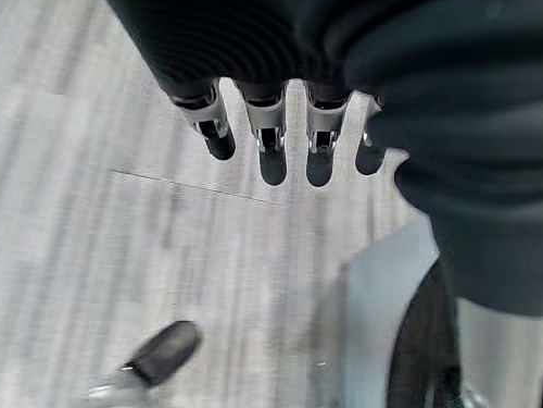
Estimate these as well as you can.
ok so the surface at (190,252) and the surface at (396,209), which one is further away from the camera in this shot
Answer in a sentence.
The surface at (396,209), it's more distant.
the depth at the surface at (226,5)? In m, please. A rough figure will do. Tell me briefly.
Maybe 0.07 m.
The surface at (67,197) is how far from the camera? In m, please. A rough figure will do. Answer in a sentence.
The camera is 0.64 m from the surface at (67,197).
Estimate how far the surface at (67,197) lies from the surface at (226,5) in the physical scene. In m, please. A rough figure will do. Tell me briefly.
Approximately 0.67 m.
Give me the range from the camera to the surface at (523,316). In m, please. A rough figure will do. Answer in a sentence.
Its depth is about 0.06 m.
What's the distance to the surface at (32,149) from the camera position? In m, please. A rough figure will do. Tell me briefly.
Estimated at 0.65 m.
